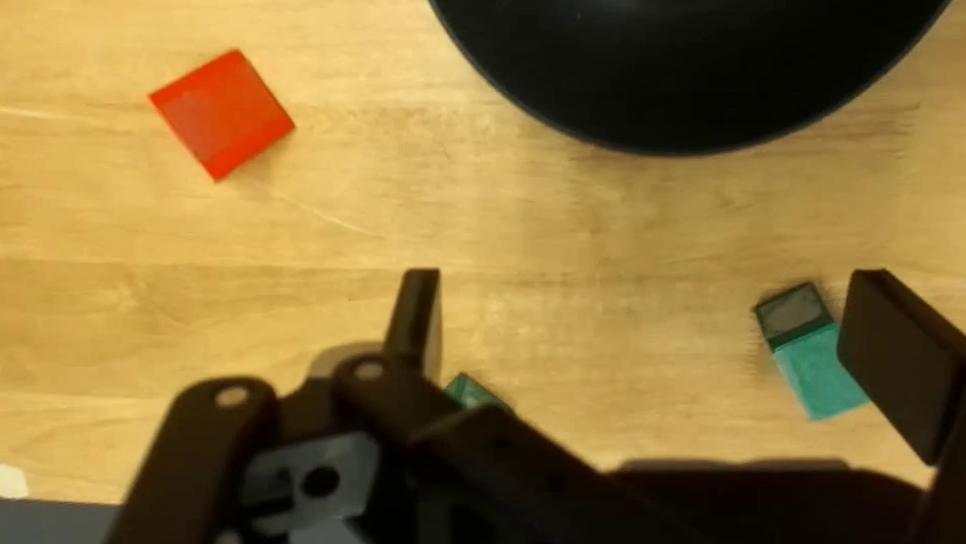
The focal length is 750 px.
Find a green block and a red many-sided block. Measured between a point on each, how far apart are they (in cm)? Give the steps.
Green block: pixel (826, 390), depth ≈ 29.9 cm
Red many-sided block: pixel (219, 109), depth ≈ 29.7 cm
Offset across the image ≈ 26.6 cm
Depth offset = 29.9 − 29.7 = 0.2 cm
Distance = √(offset across the image² + depth offset²) = √(26.6² + 0.2²) = 26.6 cm
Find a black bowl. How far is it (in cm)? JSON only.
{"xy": [677, 12], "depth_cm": 28.1}
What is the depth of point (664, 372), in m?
0.348
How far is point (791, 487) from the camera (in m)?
0.093
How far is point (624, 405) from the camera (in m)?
0.357
